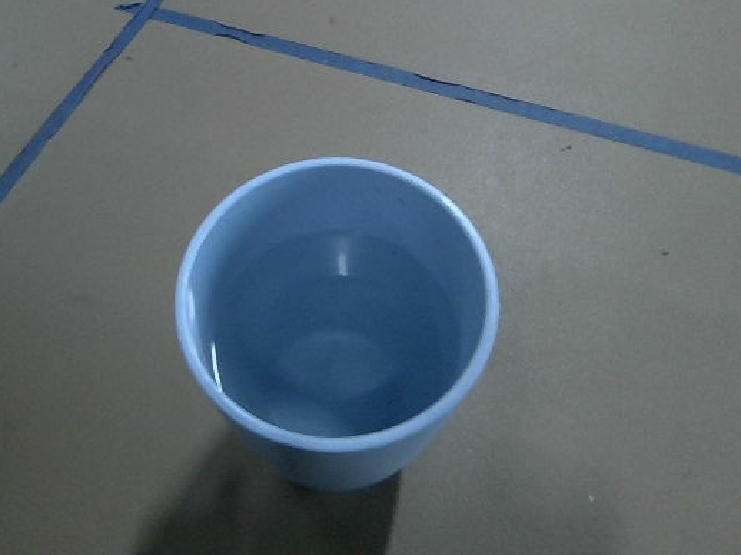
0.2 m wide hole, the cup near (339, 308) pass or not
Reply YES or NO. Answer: YES.
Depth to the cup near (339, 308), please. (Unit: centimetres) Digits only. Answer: 23.5
